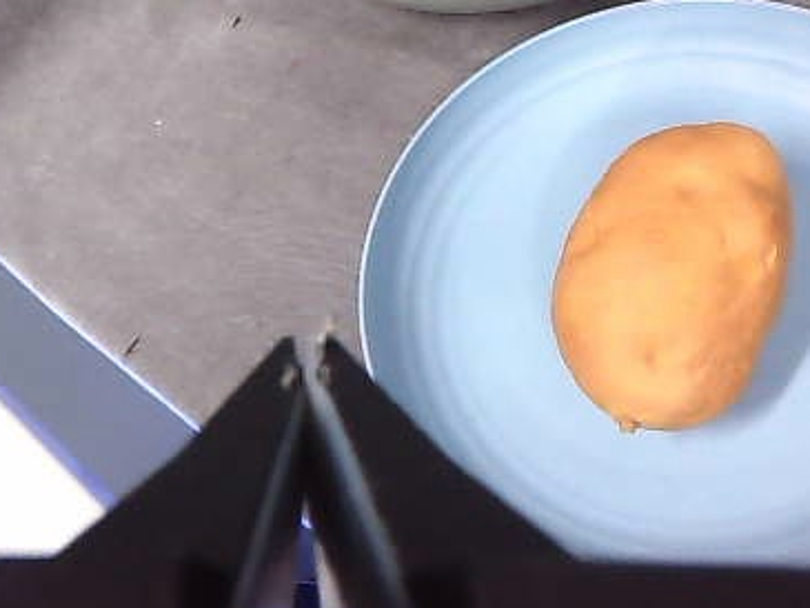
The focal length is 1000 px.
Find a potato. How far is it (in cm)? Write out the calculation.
Position in the image: (669, 294)
Edges: (622, 427), (724, 122)
Size in pixels = sqrt((724 - 622)**2 + (427 - 122)**2) = 322 px
Actual size ~ 9.4 cm
Depth = focal length * actual size / size in pixels = 1000 * 9.4 / 322 = 29.2 cm
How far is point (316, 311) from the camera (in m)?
0.383
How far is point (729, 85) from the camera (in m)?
0.347
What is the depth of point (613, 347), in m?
0.279
